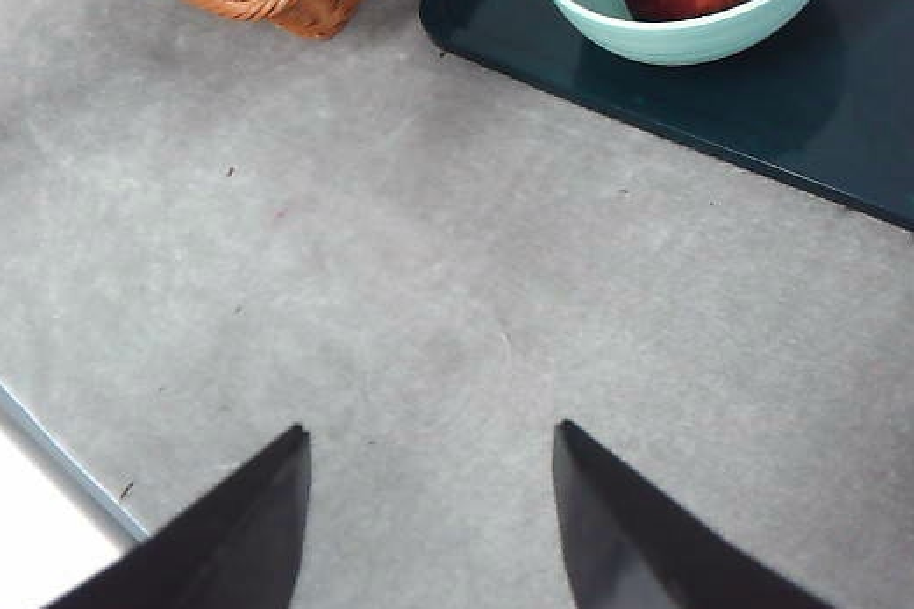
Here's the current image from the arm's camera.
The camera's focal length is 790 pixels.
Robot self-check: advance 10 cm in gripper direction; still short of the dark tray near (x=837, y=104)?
yes
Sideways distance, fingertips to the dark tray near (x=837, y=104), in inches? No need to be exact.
It comes to 6 in to the right.
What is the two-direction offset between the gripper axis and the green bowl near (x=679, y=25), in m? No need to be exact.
You'd move 0.09 m to the right and 0.05 m up.
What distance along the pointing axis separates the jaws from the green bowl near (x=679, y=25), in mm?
181 mm forward.
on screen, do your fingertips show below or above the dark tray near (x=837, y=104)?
The fingertips appear below the dark tray near (x=837, y=104) in the image.
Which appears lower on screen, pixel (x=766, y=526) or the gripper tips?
Pixel (x=766, y=526) is lower in the picture.
